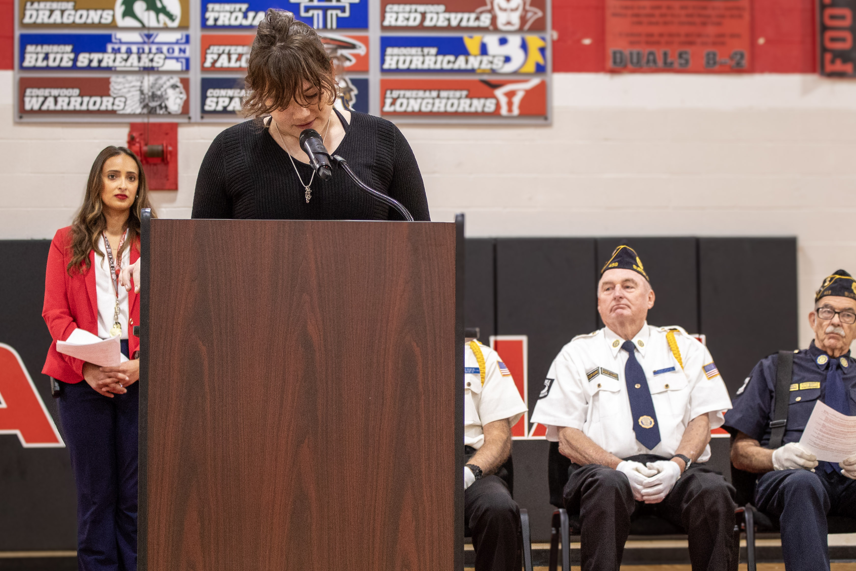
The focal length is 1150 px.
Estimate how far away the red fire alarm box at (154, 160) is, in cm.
634.8
